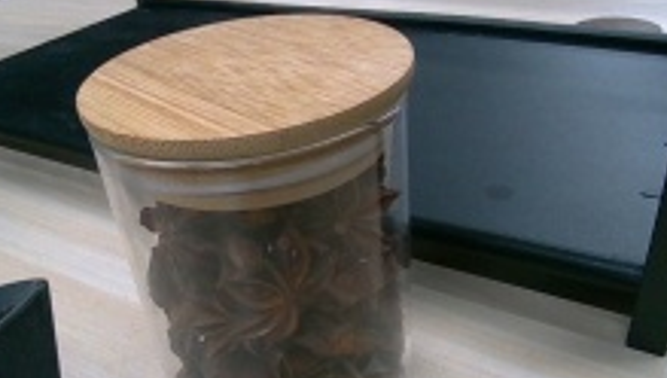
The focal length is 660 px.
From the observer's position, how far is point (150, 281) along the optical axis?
0.136 metres

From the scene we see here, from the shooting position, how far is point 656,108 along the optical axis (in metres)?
0.282

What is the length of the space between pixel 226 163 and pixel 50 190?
0.670ft

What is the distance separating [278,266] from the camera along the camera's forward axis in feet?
0.412

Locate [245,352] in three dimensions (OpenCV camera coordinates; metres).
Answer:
(-0.018, 0.034, 0.134)

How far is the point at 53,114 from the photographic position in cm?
33.4

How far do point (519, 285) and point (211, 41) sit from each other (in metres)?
0.121

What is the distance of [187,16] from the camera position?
1.522ft

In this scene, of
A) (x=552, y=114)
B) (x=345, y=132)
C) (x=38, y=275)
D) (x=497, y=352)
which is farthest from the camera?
(x=552, y=114)

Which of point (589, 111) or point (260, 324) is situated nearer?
point (260, 324)

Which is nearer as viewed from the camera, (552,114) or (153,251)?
(153,251)

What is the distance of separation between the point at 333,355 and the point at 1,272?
0.155 meters

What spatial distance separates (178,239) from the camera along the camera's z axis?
124 millimetres

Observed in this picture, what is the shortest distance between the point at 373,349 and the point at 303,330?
0.071 feet

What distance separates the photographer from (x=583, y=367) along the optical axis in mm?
176

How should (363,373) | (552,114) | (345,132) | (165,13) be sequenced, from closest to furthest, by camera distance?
(345,132), (363,373), (552,114), (165,13)

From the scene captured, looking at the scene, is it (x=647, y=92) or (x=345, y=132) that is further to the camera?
(x=647, y=92)

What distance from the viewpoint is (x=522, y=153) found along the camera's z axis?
257mm

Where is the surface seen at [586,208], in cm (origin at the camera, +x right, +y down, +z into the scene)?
(8.4, 0.7, 22.2)

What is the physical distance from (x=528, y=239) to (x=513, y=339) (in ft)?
0.102

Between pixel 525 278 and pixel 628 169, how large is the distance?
0.066m

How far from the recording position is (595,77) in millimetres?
313

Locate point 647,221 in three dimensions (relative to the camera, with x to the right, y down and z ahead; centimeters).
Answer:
(9.9, 1.1, 21.3)
